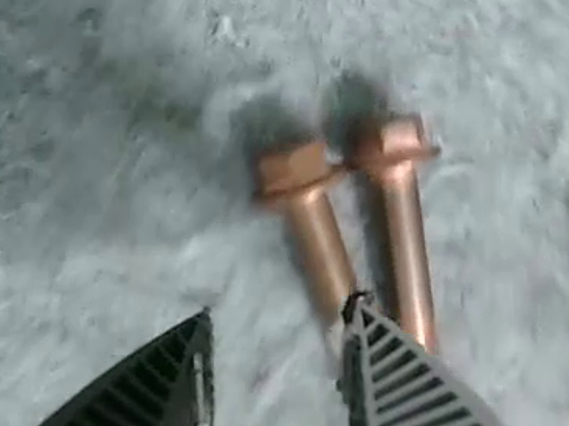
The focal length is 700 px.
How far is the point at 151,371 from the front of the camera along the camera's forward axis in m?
0.11

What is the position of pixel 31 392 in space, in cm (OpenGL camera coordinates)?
(-5.2, -3.7, -14.0)

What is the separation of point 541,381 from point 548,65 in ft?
0.26

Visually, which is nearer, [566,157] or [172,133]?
[172,133]

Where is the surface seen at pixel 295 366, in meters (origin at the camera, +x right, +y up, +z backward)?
(0.002, -0.035, -0.157)

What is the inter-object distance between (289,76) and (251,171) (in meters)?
0.02

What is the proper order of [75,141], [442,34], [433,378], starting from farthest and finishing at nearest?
[442,34]
[75,141]
[433,378]

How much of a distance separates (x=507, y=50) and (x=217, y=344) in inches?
3.88

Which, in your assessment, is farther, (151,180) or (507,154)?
(507,154)

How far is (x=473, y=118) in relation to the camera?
0.558ft

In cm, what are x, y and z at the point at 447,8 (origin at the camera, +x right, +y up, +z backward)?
(3.8, 4.8, -16.8)

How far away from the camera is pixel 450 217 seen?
16.8 centimetres

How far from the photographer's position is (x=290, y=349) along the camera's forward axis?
0.514 ft

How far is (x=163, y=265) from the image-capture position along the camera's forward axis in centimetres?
14.8

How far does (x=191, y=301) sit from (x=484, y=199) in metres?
0.07

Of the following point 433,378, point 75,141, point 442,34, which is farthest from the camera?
point 442,34

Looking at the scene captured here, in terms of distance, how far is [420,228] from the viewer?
0.514 ft

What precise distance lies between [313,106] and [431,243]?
1.70 inches

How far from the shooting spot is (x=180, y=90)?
0.15 metres

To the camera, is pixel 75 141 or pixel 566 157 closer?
pixel 75 141

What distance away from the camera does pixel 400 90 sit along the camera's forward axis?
6.46 inches

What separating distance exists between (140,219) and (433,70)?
77mm

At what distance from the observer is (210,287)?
151mm
